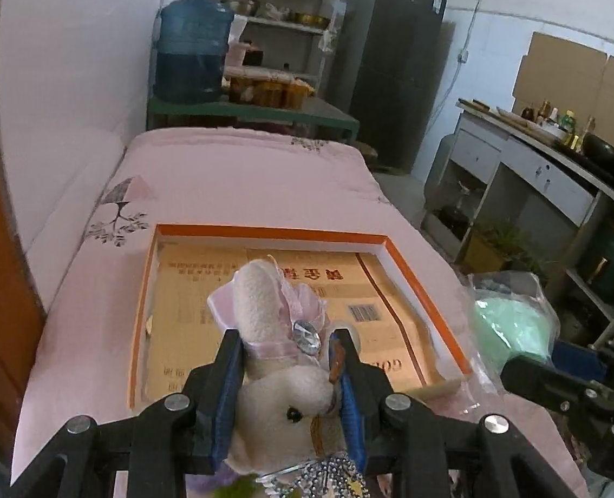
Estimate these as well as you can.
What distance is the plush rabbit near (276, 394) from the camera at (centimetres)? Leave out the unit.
9.7
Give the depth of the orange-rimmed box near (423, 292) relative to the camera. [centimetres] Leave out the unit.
36.7
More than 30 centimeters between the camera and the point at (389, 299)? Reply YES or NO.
YES
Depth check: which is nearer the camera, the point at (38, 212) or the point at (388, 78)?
point at (38, 212)
